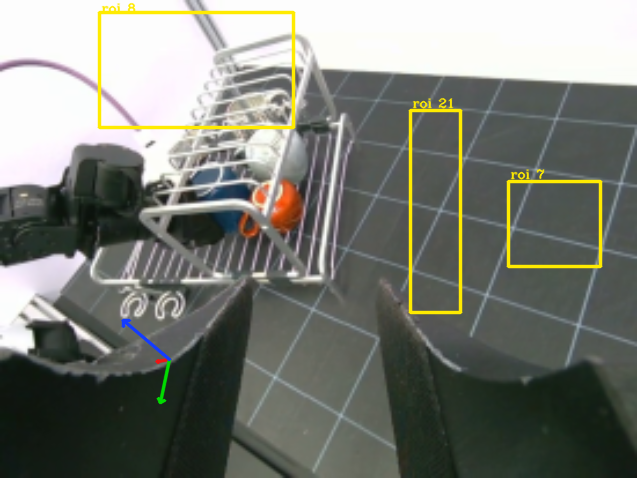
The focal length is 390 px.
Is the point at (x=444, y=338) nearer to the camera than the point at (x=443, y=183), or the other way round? Should be the point at (x=444, y=338).
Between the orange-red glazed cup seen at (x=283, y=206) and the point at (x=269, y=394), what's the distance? About 26.6 cm.
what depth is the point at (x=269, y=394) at I'd say 53.1 cm.
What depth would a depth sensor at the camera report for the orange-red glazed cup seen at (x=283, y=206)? About 58.0 cm.
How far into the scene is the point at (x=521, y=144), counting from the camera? 60.2 cm.
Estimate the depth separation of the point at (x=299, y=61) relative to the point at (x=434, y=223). 34.8 cm farther.
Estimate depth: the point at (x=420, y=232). It's about 58.1 cm away.
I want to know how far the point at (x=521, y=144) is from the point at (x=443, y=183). About 13.3 cm apart.
